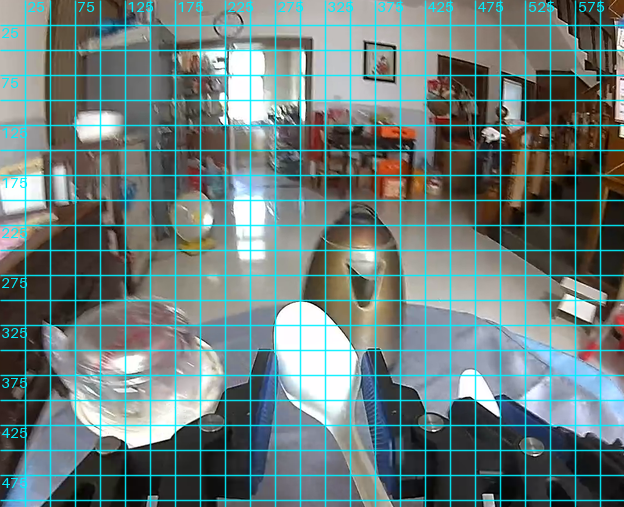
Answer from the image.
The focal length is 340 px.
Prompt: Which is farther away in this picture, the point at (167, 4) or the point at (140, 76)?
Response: The point at (167, 4)

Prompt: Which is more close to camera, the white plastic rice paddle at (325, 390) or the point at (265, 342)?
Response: The white plastic rice paddle at (325, 390)

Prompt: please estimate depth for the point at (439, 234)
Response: ~288cm

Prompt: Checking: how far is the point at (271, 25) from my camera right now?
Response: ~355cm

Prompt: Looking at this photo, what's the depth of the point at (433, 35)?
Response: ~385cm

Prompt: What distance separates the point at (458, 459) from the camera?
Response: ~6cm

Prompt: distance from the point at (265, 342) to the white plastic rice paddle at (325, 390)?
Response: ~43cm

